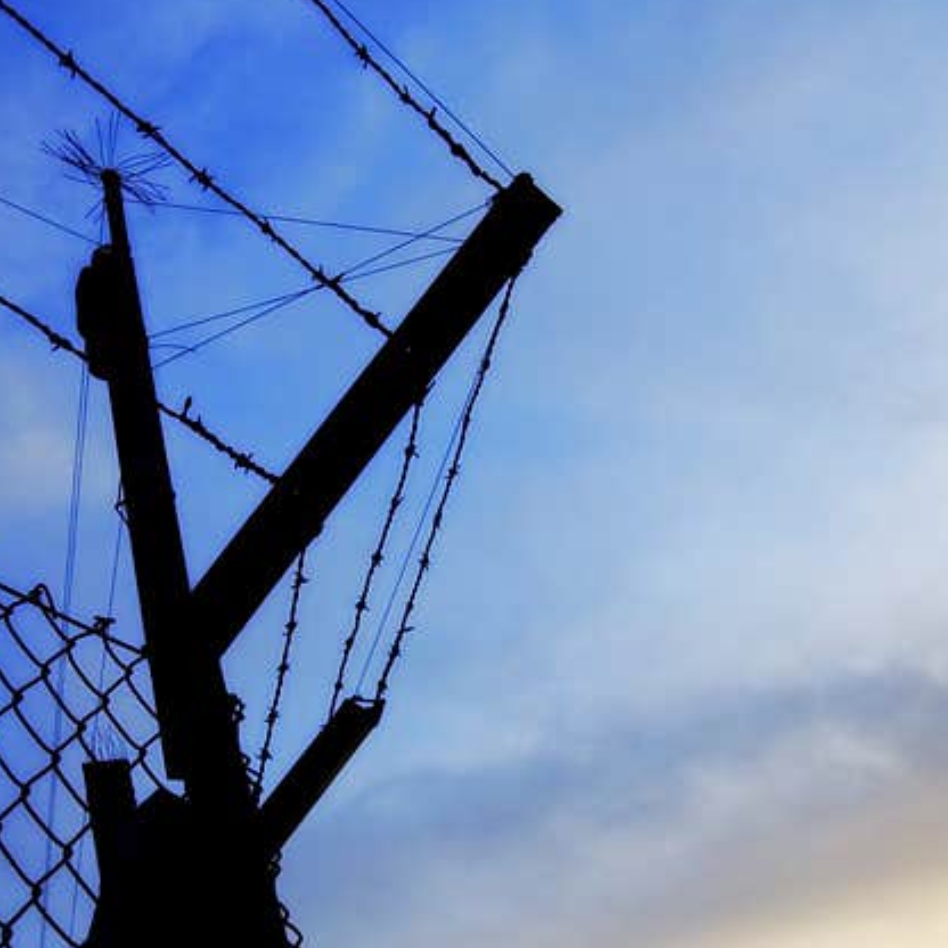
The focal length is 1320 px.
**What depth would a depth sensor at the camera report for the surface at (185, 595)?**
1.32 meters

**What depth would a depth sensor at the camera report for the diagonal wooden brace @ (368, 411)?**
1.37 meters

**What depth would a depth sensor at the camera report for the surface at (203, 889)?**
1.16 meters

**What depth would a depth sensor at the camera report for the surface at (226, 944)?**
1.16 meters

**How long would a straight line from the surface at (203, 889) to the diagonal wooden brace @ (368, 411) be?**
0.52 meters

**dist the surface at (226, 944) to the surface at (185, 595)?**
0.36 meters

